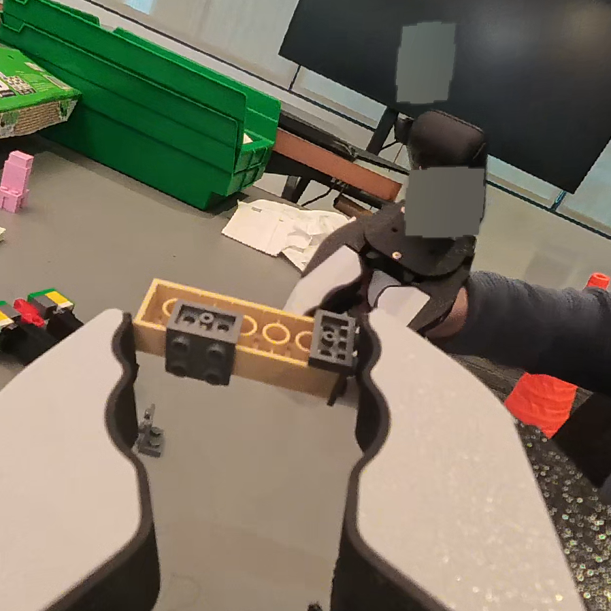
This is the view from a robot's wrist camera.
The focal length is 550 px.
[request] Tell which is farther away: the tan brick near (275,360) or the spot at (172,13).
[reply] The spot at (172,13), by depth.
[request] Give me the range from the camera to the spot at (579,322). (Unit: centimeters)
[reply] 45.5 cm or so.
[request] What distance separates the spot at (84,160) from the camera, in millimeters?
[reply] 592 mm from the camera.
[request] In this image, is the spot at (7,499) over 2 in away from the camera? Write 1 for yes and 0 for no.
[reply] 1
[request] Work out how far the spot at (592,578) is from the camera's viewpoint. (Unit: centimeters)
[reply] The spot at (592,578) sits about 6.9 cm away.
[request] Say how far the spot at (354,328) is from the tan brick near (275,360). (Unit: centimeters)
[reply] Approximately 2.1 cm.
